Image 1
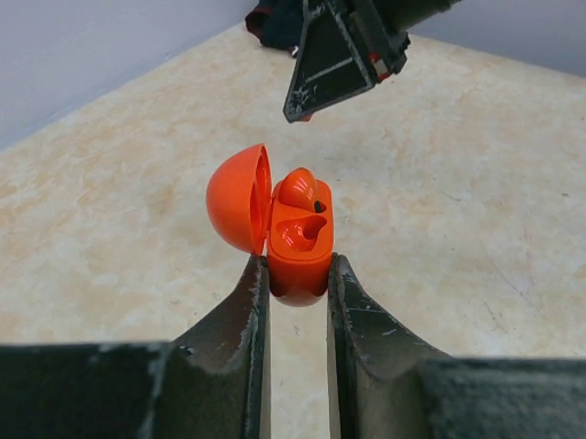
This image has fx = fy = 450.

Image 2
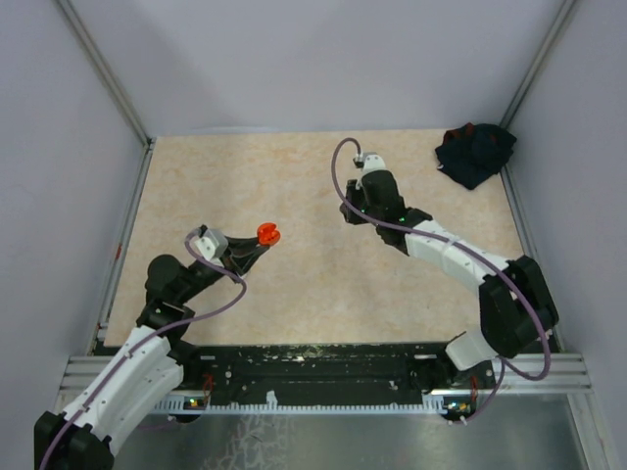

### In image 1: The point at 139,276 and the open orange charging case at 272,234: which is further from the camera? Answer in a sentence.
The point at 139,276 sits farther back.

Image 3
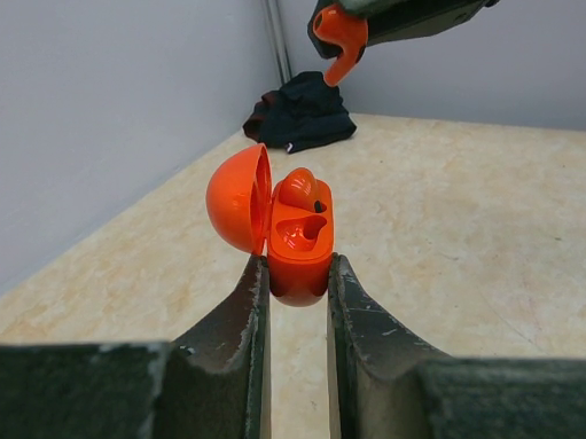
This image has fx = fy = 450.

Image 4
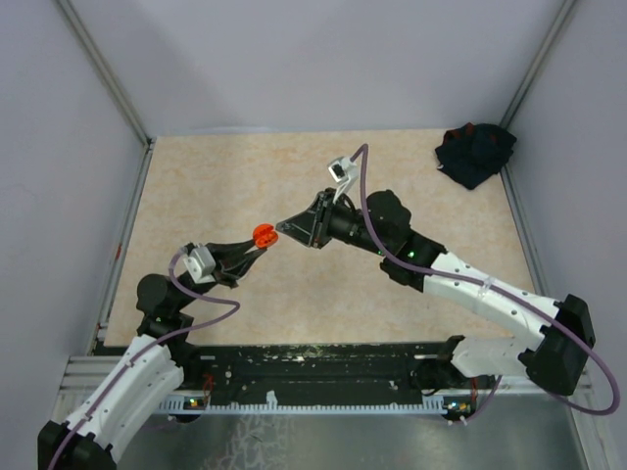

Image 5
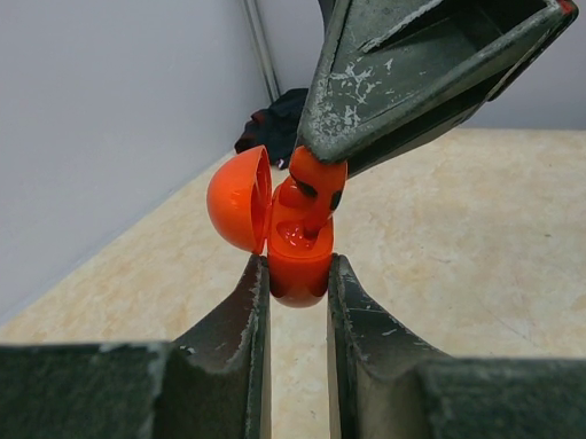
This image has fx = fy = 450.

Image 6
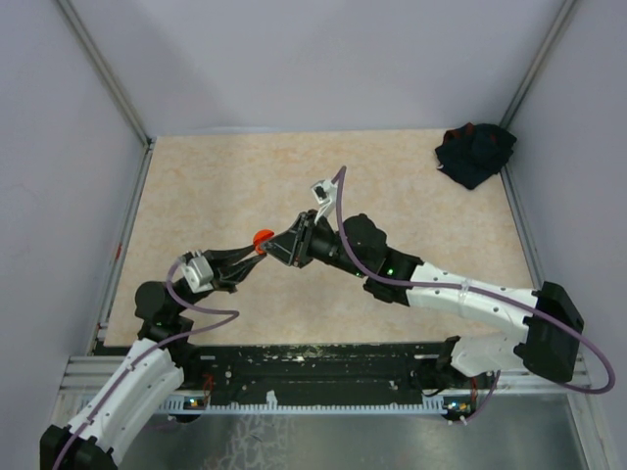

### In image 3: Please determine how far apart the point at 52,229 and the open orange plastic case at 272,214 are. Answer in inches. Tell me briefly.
About 25.1 in.

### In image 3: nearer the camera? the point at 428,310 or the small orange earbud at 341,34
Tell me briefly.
Looks like the small orange earbud at 341,34.

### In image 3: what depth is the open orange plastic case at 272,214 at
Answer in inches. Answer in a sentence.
The depth is 5.5 in.

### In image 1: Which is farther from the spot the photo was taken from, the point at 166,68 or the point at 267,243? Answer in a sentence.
The point at 166,68, it's more distant.

